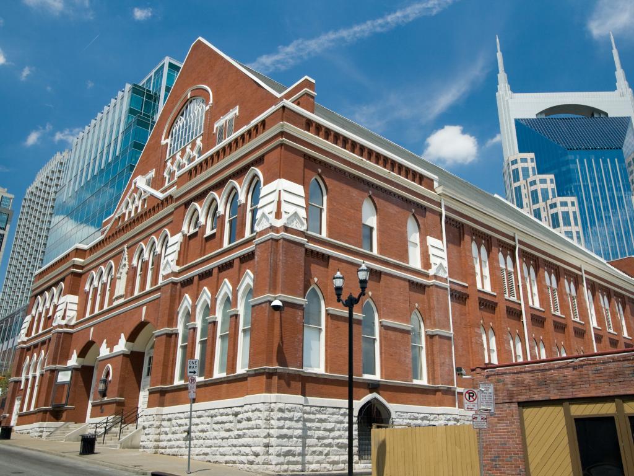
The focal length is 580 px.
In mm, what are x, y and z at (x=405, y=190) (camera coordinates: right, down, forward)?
(3838, -2061, 25094)

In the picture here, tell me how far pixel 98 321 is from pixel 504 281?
21607mm

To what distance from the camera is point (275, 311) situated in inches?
715

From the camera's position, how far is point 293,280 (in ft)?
61.9

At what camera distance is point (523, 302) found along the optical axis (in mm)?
30188

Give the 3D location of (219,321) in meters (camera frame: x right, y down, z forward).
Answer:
(-3.59, 3.09, 21.25)

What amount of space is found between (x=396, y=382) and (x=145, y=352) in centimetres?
1323

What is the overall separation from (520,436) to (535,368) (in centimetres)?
155

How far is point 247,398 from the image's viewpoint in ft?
58.0

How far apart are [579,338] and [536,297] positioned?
5005 millimetres

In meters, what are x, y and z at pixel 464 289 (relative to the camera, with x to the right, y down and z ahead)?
(6.68, 2.32, 26.20)

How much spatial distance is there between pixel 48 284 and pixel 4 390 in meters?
42.1

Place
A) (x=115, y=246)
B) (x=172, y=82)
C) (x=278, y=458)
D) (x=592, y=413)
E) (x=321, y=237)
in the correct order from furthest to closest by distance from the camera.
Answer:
(x=172, y=82) → (x=115, y=246) → (x=321, y=237) → (x=278, y=458) → (x=592, y=413)

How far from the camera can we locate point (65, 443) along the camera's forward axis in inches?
1025

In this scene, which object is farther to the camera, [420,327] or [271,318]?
[420,327]

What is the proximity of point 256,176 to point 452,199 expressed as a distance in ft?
33.8

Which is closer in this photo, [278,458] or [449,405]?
[278,458]

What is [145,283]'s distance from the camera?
2809 cm

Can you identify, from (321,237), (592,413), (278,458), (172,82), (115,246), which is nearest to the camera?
(592,413)

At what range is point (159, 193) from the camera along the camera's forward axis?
96.3ft

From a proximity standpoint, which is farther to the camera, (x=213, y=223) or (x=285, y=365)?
(x=213, y=223)

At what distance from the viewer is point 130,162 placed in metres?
63.8

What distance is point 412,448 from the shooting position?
15.6 m
